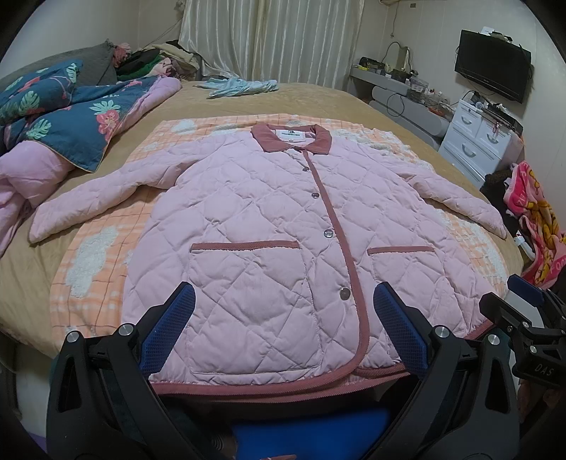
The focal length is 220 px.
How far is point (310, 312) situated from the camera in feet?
0.759

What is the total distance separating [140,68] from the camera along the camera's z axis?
1252 millimetres

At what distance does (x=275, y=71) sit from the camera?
229.3 centimetres

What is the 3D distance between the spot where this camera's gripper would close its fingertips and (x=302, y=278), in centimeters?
13.0

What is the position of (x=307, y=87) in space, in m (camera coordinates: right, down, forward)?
(0.199, -1.095, 1.476)

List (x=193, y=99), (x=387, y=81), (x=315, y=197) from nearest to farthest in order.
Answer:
(x=315, y=197) < (x=193, y=99) < (x=387, y=81)

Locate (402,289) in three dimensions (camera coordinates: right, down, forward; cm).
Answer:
(16.3, 8.7, 25.3)

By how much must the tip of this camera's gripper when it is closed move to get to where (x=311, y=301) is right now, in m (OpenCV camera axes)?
(0.034, 0.054, 0.109)

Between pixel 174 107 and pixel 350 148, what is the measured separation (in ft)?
2.884

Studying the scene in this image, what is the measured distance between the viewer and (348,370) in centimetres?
19.6

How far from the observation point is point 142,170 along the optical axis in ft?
1.229

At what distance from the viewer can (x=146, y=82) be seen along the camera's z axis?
0.905 m

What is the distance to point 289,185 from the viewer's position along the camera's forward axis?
408 millimetres

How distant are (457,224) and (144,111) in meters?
1.267

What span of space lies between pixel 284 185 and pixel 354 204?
0.136 metres

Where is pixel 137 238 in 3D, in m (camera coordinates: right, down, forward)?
(-0.239, 0.022, 0.301)

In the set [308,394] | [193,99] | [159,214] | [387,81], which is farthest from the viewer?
[387,81]

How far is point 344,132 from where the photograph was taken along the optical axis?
2.350ft

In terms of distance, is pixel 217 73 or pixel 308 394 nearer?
pixel 308 394

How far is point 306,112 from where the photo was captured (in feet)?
2.893

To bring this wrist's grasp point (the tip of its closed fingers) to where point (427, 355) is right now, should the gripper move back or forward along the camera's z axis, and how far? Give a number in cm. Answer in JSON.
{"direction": "back", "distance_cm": 7.6}

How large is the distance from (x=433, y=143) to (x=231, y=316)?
1.881 meters

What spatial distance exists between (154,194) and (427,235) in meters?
0.536

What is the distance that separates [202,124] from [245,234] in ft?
1.861

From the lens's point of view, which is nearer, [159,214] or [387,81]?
[159,214]

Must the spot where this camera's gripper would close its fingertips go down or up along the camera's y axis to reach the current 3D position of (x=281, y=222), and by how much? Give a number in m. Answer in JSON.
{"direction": "up", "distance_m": 0.039}

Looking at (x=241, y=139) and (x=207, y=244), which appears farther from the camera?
(x=241, y=139)
